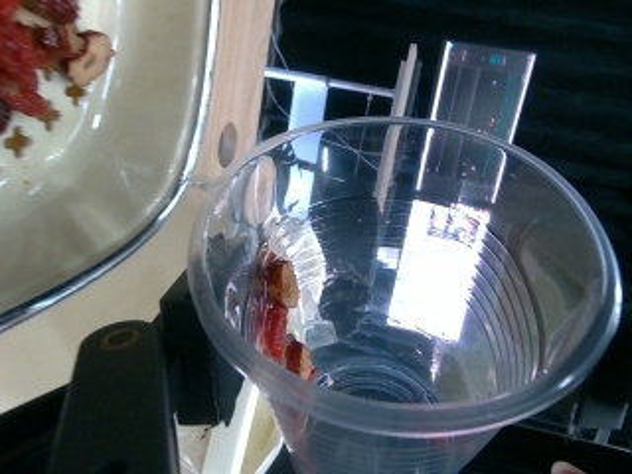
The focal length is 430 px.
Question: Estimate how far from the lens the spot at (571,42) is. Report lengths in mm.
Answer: 2021

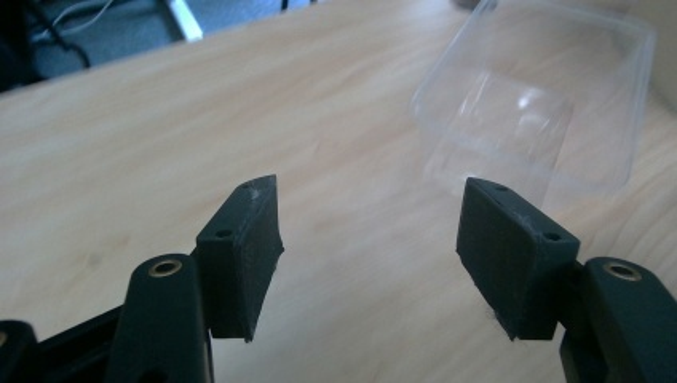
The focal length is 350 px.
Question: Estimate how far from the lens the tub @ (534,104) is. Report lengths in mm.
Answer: 285

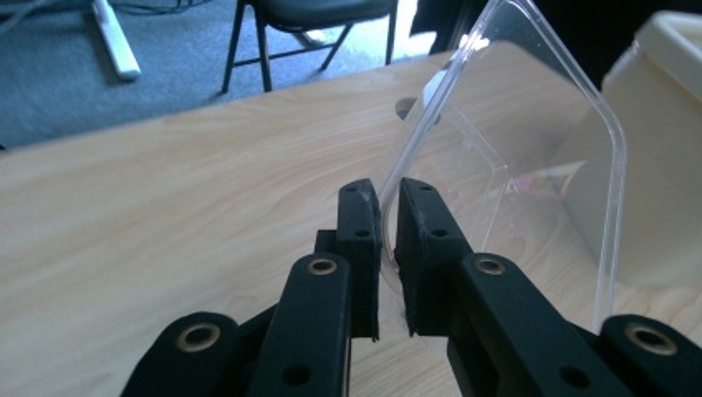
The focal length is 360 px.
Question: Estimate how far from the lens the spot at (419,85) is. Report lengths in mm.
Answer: 415

